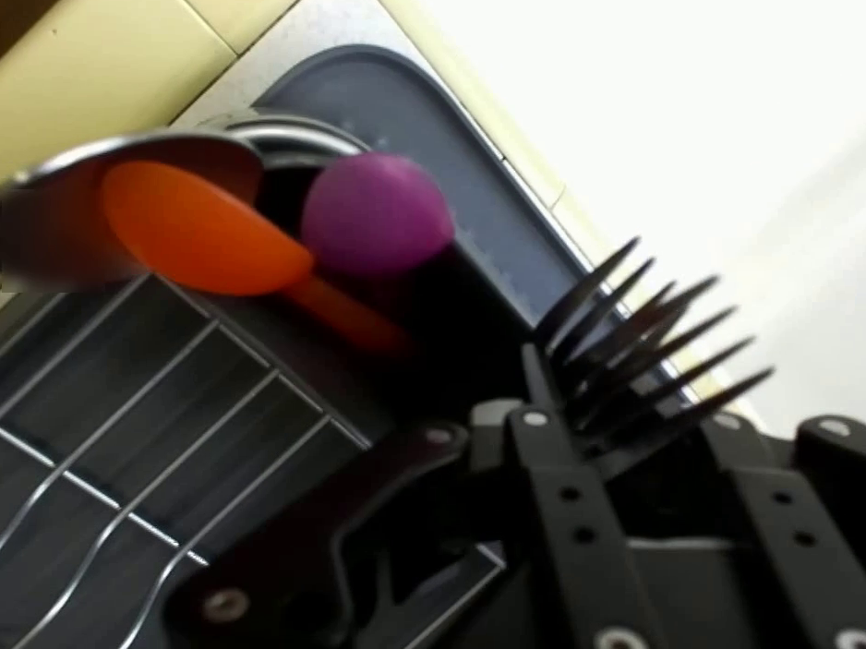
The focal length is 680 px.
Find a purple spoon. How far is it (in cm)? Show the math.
Position in the image: (378, 224)
Opposite edges: (302, 215), (450, 215)
Apparent span = 450 - 302 = 148 px
True span: about 3.2 cm
Distance = focal length * true span / apparent span = 680 * 3.2 / 148 = 14.7 cm
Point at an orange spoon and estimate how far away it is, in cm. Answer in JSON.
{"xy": [193, 232], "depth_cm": 12.7}
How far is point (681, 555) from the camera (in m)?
0.094
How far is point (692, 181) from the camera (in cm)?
54.0
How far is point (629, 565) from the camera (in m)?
0.082
